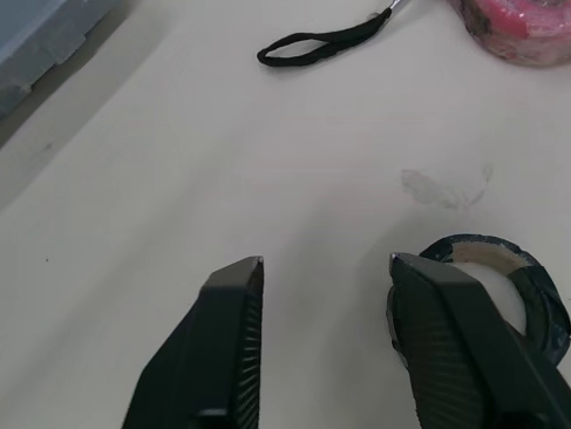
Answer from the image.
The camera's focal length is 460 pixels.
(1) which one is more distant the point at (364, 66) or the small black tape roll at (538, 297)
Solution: My answer is the point at (364, 66).
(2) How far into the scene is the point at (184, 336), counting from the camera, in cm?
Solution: Somewhere near 6.8 cm.
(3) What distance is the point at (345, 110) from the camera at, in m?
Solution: It's 0.155 m away.
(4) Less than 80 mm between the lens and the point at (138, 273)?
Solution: nope
